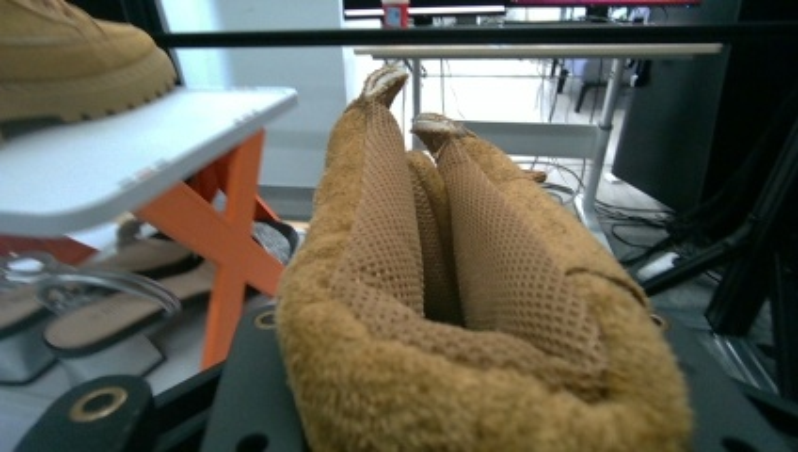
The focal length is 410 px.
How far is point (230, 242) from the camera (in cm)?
29.4
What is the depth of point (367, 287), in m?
0.063
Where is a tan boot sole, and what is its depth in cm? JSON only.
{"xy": [76, 98], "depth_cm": 32.1}
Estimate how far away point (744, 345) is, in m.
1.112
